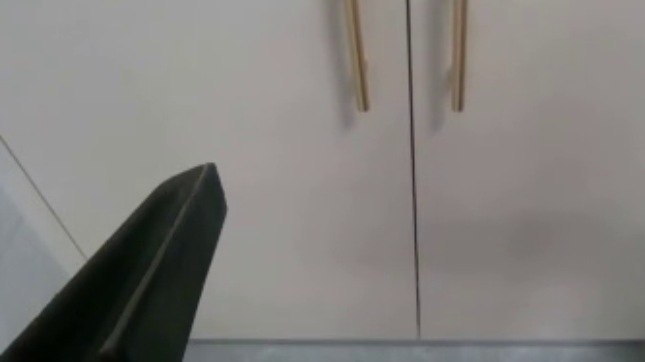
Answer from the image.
Length of the straight line joining the point at (136, 59) and the point at (535, 95) in cm?
=> 33.3 centimeters
Say the depth of the point at (88, 165). Use cm.
=> 65.0 centimeters
In the actual world, the point at (88, 165) is how far from the point at (82, 161) in cm?
=> 0.6 centimeters
